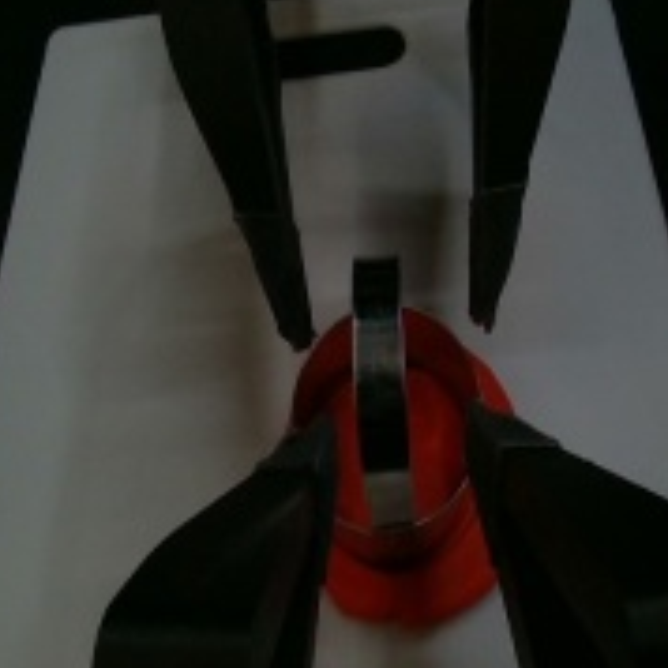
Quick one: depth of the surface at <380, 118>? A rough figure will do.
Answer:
The depth is 11 in.
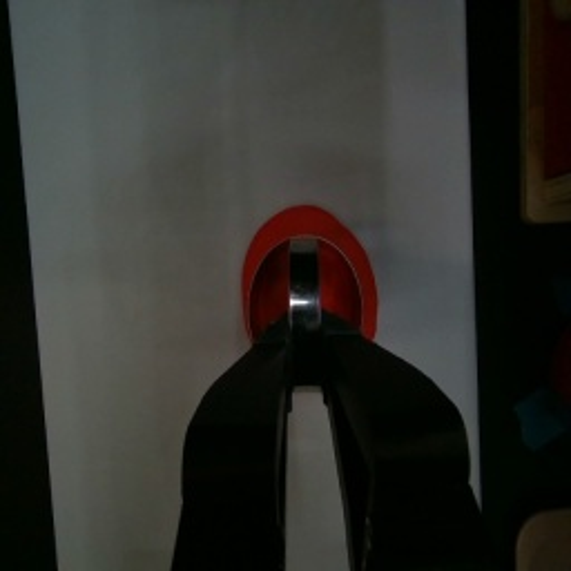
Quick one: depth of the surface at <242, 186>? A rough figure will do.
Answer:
The depth is 8 in.
